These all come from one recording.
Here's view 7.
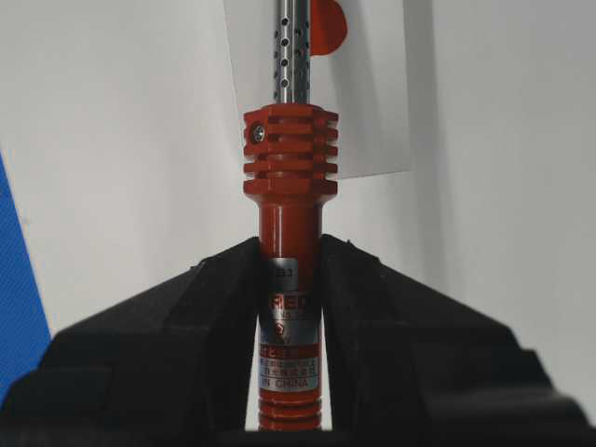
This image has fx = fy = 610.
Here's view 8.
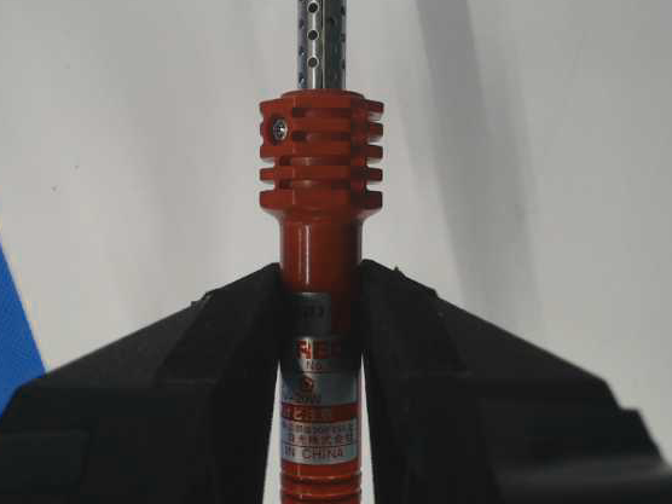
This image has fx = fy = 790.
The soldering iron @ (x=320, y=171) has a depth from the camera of 0.15 m.
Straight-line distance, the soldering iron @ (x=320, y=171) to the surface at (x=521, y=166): 0.09 m.
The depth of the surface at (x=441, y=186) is 0.22 m.
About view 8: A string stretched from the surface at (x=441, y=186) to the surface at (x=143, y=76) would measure 0.09 m.
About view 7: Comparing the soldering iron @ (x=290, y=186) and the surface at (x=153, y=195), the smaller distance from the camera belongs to the soldering iron @ (x=290, y=186).
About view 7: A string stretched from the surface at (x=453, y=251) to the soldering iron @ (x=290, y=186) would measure 0.10 m.
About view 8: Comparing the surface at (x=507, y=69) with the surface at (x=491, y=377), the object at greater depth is the surface at (x=507, y=69).
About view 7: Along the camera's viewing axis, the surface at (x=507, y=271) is 0.23 m out.
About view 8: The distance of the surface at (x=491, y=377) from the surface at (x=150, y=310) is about 0.16 m.
